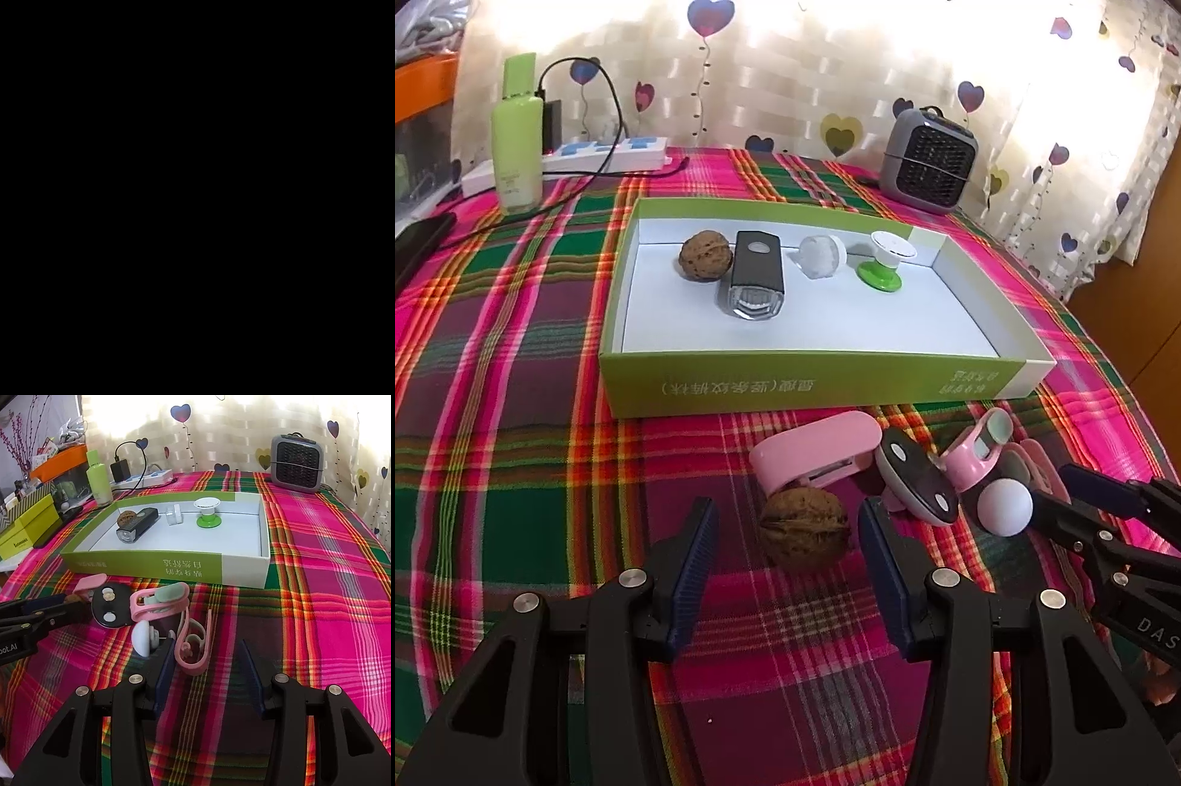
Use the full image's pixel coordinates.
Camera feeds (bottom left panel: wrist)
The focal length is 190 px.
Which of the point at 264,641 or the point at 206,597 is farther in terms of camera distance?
the point at 206,597

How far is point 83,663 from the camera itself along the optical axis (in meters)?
0.13

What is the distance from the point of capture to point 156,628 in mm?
142

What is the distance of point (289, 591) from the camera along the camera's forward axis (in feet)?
0.49

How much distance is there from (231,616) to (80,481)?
705 mm

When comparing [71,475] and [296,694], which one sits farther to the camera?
[71,475]

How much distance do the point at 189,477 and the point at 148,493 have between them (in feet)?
0.46

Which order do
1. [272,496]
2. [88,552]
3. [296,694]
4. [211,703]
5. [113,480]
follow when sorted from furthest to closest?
[113,480] > [272,496] > [88,552] > [211,703] > [296,694]

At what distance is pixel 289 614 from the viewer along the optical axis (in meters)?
0.13

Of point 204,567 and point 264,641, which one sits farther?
point 204,567

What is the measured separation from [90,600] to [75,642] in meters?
0.04

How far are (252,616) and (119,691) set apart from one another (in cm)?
10.8

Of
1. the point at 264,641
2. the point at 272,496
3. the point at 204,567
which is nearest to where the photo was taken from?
the point at 264,641

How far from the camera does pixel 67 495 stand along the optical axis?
48.0 cm

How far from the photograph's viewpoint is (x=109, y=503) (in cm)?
39.0

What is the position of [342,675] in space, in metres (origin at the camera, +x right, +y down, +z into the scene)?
(0.106, 0.061, 0.092)

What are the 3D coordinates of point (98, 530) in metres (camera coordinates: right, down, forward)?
(-0.152, -0.095, 0.251)

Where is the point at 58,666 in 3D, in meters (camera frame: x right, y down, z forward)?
(-0.130, 0.069, 0.126)

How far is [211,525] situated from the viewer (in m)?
0.23

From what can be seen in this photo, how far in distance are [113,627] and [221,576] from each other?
104mm

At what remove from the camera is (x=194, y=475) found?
445 millimetres

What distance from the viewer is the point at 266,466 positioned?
17.39 inches

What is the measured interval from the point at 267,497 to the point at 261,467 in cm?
27.1
